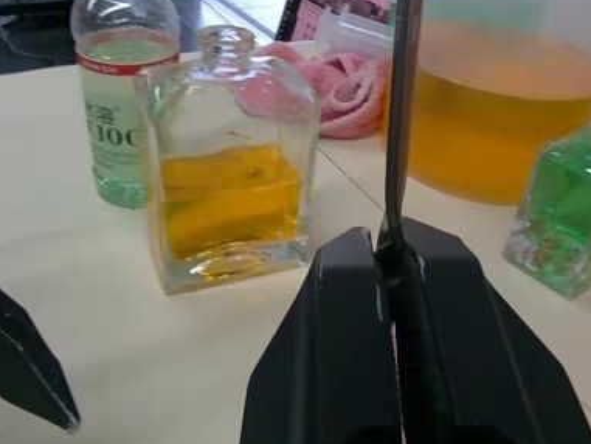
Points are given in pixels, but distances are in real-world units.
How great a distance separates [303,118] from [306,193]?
1.82 inches

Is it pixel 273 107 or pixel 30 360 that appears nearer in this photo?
pixel 30 360

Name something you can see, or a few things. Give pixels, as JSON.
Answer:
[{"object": "long spoon", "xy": [404, 14]}]

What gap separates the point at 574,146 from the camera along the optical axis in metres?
0.360

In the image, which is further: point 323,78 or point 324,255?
point 323,78

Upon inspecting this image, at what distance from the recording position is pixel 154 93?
318 mm

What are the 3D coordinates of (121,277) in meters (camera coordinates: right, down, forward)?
(-0.102, 0.032, 0.364)

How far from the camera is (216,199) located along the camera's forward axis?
33.4 centimetres

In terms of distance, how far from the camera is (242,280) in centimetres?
37.0

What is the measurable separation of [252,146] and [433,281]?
0.259m

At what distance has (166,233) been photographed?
1.105 feet

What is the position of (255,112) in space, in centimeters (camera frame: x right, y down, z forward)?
(-2.1, -5.8, 32.2)

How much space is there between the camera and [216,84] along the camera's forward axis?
318 mm

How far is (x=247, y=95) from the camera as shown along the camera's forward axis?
321mm

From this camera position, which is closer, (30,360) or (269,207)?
(30,360)

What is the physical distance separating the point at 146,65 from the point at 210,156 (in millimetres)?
92

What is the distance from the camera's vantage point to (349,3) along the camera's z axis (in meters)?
1.001

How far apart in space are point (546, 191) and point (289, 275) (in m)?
0.166
